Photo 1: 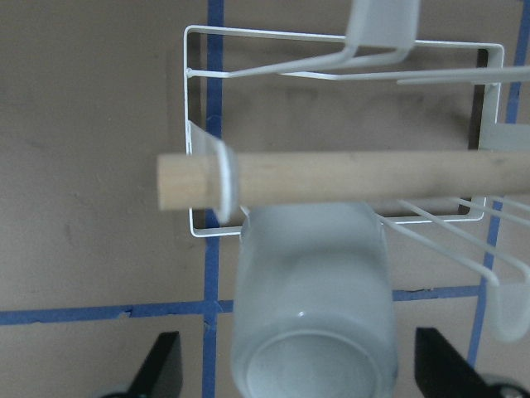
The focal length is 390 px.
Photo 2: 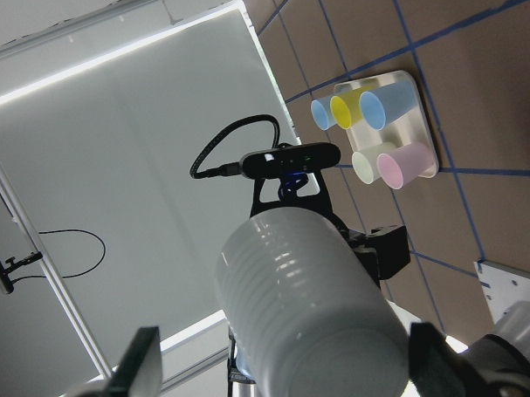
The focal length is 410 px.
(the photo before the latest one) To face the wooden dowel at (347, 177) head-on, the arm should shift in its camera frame up.
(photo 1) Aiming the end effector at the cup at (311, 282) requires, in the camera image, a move up.
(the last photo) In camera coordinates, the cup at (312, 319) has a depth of 6 in.
